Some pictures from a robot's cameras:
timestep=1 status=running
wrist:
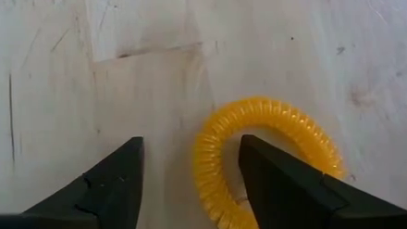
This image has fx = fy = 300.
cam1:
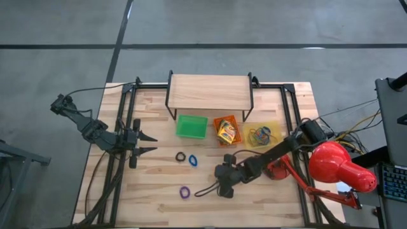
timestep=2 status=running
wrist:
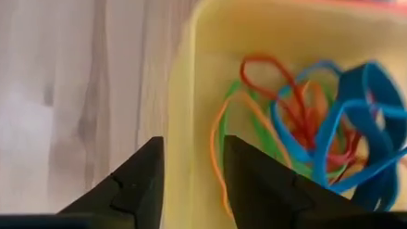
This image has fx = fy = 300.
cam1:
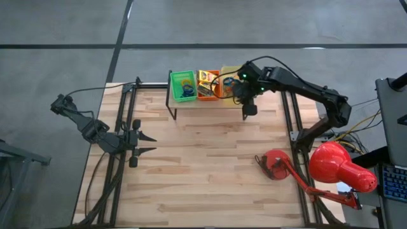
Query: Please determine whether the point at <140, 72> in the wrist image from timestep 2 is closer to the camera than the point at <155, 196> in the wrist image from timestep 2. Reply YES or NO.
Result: NO
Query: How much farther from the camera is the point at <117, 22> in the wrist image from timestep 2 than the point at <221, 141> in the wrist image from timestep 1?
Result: 0.203 m
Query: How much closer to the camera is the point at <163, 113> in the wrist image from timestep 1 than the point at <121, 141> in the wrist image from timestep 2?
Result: 0.193 m
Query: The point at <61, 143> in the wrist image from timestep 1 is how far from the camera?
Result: About 0.105 m
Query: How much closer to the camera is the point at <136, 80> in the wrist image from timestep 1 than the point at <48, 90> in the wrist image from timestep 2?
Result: 0.172 m
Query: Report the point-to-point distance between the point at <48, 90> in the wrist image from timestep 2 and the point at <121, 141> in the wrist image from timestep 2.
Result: About 0.088 m
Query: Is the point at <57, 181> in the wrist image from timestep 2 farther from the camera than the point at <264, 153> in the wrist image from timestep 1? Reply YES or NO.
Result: YES
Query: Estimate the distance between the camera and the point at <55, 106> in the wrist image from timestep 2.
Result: About 0.284 m
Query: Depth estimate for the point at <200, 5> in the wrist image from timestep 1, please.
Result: About 0.117 m
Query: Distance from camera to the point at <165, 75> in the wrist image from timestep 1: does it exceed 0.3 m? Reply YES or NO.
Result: NO
